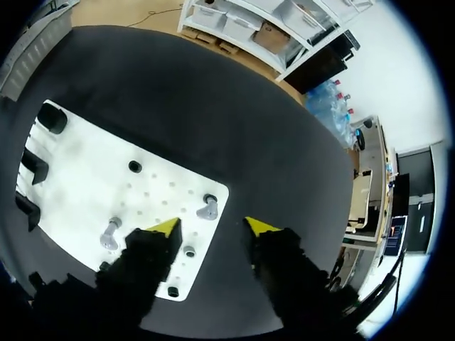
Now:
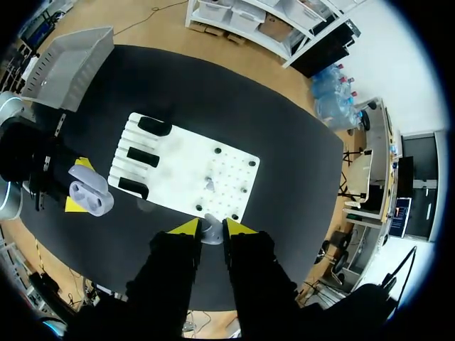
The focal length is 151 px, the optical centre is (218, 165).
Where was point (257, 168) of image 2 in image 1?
[220, 208]
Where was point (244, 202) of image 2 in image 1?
[191, 270]
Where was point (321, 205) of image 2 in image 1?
[326, 252]
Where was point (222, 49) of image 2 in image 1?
hidden
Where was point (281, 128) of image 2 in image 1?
[274, 132]
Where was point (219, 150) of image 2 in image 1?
[137, 167]
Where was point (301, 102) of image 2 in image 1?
hidden
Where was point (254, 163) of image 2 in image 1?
[214, 199]
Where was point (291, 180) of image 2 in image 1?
[287, 225]
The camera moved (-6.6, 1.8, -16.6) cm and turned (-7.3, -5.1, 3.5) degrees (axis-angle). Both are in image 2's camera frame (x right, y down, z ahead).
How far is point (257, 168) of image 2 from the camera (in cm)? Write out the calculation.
In image 1: (220, 208)
Lens distortion: small
With the camera's turn undone = (220, 208) rotated by (7.3, 5.1, -3.5) degrees = (235, 187)
Parallax in x = 235 - 257 = -22 px
Pixels from centre = 235 - 218 = 17 px
Depth = (focal length × move right - pixels from centre × move ahead) / parallax = (151 × (-6.6) - 17 × (-16.6)) / (-22) = (-996.6 - (-282.2)) / (-22) = -714.4 / (-22) = 32.5 cm
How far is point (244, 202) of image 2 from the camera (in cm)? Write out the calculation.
In image 1: (191, 270)
Lens distortion: too large to triangulate
Depth by eye ≈ 31.6 cm
